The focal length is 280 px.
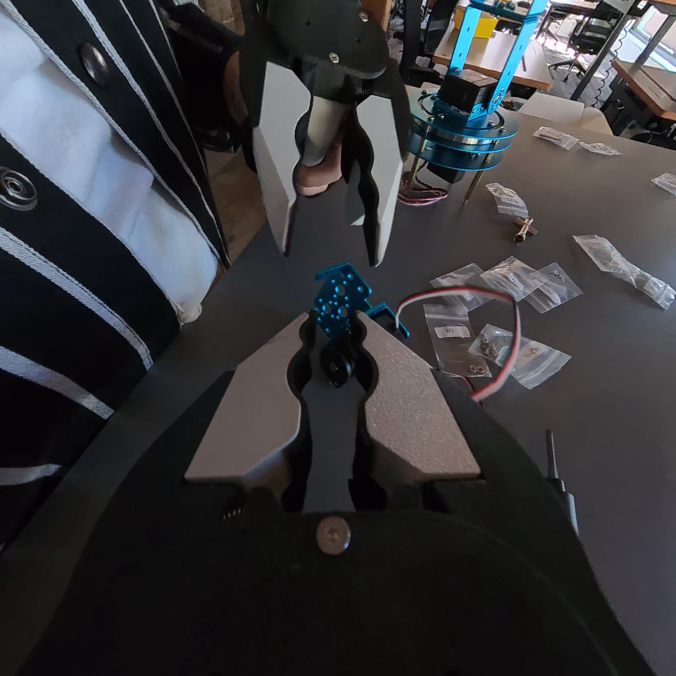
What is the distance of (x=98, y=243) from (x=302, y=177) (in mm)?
145

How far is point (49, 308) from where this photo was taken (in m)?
0.118

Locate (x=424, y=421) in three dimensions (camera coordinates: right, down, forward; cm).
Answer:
(2.3, 2.3, 7.6)

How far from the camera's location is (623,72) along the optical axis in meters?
2.207

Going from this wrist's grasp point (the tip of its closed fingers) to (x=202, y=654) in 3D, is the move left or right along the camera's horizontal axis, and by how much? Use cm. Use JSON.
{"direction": "left", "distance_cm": 1.7}

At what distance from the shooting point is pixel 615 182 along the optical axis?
1.333ft

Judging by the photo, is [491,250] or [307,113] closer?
[307,113]

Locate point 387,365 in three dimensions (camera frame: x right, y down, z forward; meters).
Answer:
(0.017, 0.009, 0.097)

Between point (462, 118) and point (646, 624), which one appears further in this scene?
point (462, 118)

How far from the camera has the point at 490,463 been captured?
0.066 meters

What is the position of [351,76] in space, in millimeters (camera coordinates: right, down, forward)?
(8, -150, 163)

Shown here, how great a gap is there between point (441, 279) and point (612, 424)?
16.1 centimetres

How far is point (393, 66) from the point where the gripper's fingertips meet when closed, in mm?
163

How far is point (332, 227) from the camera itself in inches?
11.17

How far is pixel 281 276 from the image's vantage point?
0.788 feet

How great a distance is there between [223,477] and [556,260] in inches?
14.14

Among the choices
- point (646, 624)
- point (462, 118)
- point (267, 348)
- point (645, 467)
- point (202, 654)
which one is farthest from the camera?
point (462, 118)

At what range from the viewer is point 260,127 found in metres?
0.141

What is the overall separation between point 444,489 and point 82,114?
0.206 meters

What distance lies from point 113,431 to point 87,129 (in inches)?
6.06

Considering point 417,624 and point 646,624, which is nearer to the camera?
point 417,624

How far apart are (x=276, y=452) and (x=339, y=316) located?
11.1cm

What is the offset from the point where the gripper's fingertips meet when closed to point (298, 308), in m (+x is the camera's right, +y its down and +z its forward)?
(-0.030, -0.010, 0.071)

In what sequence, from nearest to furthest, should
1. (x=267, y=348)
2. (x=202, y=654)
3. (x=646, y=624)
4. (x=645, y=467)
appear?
1. (x=202, y=654)
2. (x=267, y=348)
3. (x=646, y=624)
4. (x=645, y=467)

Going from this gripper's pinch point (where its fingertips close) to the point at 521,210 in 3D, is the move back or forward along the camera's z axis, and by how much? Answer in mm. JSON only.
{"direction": "forward", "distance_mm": 183}

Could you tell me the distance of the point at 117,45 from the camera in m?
0.141

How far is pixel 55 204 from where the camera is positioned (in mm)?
115
